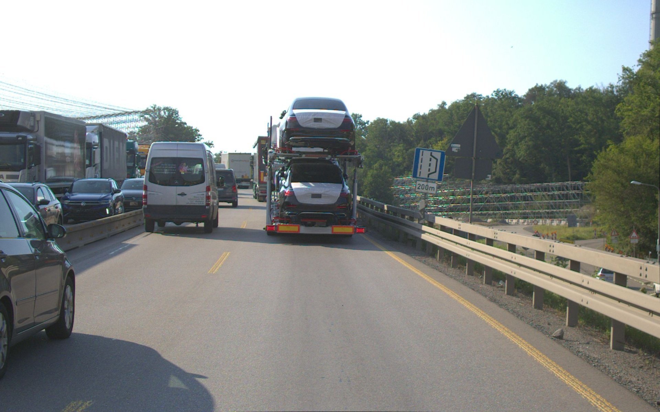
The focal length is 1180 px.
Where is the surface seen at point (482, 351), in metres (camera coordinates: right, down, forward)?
(1.47, 1.41, 11.15)

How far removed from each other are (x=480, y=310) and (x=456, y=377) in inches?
207

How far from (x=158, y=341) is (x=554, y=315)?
18.4 ft

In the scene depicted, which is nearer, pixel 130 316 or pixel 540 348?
pixel 540 348

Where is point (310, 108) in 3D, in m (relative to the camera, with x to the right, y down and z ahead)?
(-0.43, -2.33, 29.46)

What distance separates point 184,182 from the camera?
108ft

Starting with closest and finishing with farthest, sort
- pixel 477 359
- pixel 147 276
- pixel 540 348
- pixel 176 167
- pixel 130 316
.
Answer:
pixel 477 359
pixel 540 348
pixel 130 316
pixel 147 276
pixel 176 167

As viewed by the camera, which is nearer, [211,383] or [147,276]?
[211,383]

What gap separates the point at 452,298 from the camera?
16.4m

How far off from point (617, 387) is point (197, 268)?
12.5 m

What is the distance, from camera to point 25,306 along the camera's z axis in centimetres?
959

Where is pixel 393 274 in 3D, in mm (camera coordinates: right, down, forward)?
(1131, 1253, 20321)

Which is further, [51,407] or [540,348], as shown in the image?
[540,348]

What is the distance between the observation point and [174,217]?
3280 centimetres

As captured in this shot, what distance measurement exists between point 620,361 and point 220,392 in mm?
4103

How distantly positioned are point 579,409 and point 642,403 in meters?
0.60

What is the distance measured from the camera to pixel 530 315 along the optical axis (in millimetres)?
14516

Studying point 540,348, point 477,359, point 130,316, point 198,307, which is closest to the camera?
point 477,359

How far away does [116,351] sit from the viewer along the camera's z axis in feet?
35.6

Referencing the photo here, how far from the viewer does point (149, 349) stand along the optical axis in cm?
1108

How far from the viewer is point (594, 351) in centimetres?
1155

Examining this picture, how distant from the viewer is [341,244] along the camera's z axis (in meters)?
29.5

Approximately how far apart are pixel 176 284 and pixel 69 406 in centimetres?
959
